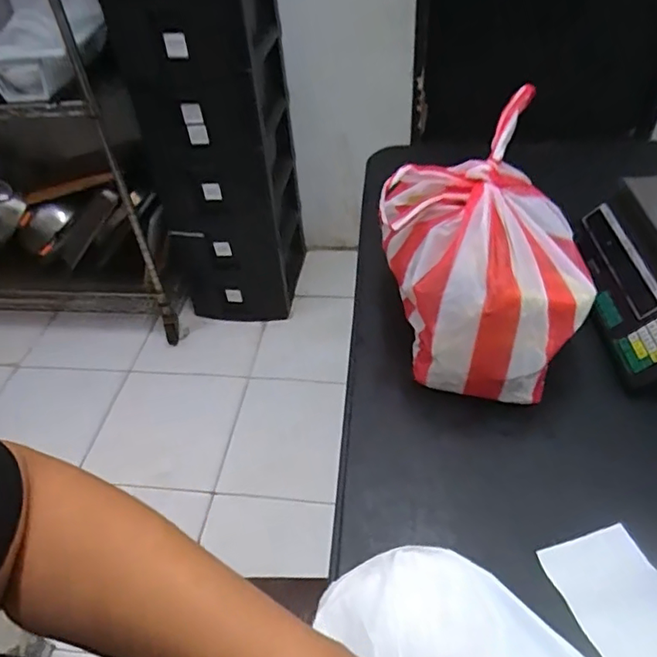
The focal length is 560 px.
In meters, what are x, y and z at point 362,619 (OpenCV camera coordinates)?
(0.023, 0.198, 0.378)

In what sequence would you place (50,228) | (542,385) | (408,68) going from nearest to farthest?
1. (542,385)
2. (408,68)
3. (50,228)

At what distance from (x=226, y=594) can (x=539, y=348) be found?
0.481 metres

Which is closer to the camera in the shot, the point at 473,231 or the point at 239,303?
the point at 473,231

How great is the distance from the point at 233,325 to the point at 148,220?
443mm

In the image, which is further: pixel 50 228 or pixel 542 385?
pixel 50 228

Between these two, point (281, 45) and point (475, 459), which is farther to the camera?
point (281, 45)

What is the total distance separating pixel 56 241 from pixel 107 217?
26.7 centimetres

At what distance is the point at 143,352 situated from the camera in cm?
182.9

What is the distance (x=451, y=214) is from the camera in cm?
67.8

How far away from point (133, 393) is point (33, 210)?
72.6cm

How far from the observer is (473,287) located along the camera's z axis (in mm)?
619

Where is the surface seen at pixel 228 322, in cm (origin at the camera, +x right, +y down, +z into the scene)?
(-35.0, -2.0, 194.0)

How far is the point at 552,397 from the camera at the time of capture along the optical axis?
27.51 inches

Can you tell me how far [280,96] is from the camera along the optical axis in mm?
1753

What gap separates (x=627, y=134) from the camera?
5.731ft

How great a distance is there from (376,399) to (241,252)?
113.6 centimetres

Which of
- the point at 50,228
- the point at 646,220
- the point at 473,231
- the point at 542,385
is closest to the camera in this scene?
the point at 473,231

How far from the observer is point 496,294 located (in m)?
0.608

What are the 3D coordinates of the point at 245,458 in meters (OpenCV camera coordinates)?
(-0.234, 0.367, 1.563)

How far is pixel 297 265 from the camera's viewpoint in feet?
6.672

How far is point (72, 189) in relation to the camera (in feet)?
5.789

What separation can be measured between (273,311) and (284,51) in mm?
823
